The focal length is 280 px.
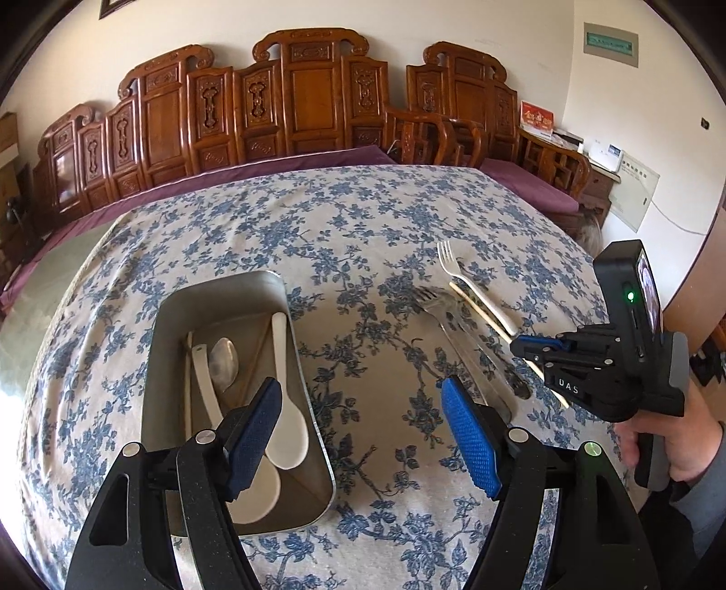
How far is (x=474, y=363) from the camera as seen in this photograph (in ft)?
0.800

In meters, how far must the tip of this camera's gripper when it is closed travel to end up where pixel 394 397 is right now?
0.100

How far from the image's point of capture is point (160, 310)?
0.201 metres

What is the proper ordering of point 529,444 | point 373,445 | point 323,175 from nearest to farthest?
point 529,444
point 373,445
point 323,175

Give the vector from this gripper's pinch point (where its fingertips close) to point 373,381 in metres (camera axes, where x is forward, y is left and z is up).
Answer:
(0.099, -0.009, -0.026)

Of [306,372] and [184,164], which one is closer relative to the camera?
[306,372]

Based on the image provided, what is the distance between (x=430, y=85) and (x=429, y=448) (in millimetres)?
1498

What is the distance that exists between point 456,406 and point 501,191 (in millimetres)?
656

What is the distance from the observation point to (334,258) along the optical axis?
0.348 metres

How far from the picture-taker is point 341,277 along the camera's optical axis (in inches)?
12.65

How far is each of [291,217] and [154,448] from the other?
0.379m

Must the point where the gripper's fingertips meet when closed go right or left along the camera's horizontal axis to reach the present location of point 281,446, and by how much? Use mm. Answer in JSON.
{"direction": "left", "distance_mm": 55}

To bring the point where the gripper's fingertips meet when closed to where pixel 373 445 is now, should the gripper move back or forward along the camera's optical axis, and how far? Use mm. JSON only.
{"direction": "forward", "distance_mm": 60}

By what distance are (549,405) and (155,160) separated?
1.540 metres

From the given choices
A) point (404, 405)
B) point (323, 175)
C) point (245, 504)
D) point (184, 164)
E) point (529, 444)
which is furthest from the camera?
point (184, 164)

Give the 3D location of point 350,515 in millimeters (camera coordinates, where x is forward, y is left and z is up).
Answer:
(152, 9, -141)

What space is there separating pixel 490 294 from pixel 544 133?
1711 mm

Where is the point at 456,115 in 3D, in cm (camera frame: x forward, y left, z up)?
(112.2, -48.2, 98.9)

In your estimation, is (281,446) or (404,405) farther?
(404,405)

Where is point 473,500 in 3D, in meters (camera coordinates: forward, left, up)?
(0.157, -0.081, -0.140)

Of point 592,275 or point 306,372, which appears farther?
point 592,275

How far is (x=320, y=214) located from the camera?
43.2 cm

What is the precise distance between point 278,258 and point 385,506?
0.298 m

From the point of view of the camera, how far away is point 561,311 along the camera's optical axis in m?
0.297

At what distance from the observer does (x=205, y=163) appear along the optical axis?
0.988 m

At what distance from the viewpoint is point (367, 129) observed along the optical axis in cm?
109.8

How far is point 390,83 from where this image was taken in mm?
1023
